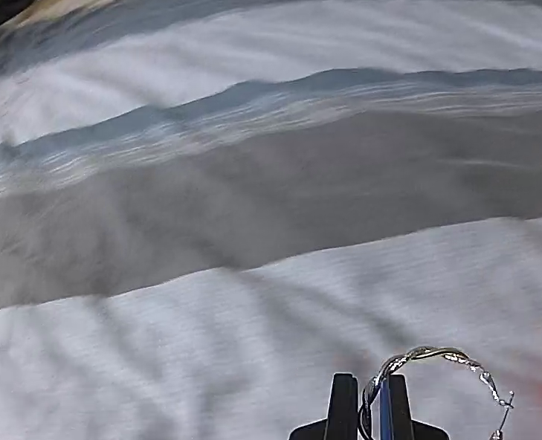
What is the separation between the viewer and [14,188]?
430 mm

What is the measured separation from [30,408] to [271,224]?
0.205 metres

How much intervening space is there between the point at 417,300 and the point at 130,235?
216 millimetres

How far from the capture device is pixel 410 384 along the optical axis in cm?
21.8

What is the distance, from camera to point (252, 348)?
249 millimetres

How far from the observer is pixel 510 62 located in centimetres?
50.0

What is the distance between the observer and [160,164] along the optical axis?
0.409 m

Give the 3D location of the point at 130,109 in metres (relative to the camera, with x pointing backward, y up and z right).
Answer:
(-0.506, 0.128, -0.166)

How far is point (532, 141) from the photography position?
36.4 centimetres

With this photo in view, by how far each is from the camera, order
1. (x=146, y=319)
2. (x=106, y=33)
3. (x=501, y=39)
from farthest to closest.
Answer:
(x=106, y=33) > (x=501, y=39) > (x=146, y=319)

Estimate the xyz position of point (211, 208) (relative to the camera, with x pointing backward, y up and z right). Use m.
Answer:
(-0.349, 0.009, -0.046)

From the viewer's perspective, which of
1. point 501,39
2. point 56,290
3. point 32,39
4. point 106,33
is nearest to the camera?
point 56,290

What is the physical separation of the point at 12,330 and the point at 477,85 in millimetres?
498

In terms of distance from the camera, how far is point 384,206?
0.317 meters

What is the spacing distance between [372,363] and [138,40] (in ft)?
2.176

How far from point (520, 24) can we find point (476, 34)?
120 millimetres

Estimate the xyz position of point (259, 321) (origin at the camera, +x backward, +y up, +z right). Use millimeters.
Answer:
(-262, -58, -7)

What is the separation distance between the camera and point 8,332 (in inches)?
11.30

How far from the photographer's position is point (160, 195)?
37.4 centimetres

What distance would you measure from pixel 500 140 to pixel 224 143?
0.249 m

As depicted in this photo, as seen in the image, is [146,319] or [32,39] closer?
[146,319]

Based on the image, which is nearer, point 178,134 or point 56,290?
point 56,290

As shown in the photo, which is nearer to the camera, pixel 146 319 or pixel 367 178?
pixel 146 319
